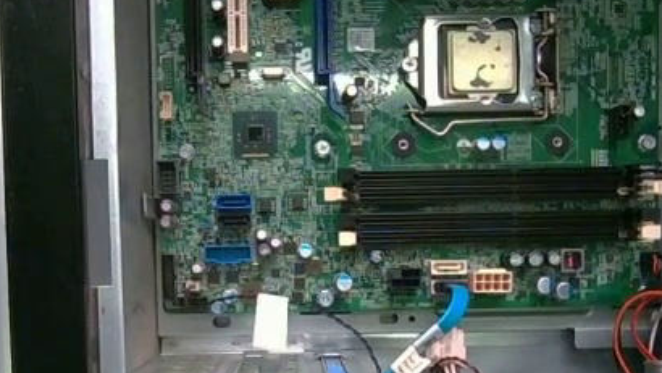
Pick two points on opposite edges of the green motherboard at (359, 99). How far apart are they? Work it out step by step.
Real span ~ 25.0 cm
Opposite edges: (156, 101), (658, 98)
Apparent span = sqrt((658 - 156)**2 + (101 - 98)**2) = 502 px
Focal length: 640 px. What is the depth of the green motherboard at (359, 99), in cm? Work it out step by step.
Distance from the camera = focal length * real span / apparent span = 640 * 25.0 / 502 = 31.9 cm
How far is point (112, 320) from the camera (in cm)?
16.8
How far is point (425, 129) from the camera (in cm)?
31.6
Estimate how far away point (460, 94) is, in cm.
31.2
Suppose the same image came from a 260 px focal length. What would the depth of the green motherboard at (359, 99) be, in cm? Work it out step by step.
Distance from the camera = focal length * real span / apparent span = 260 * 25.0 / 502 = 12.9 cm
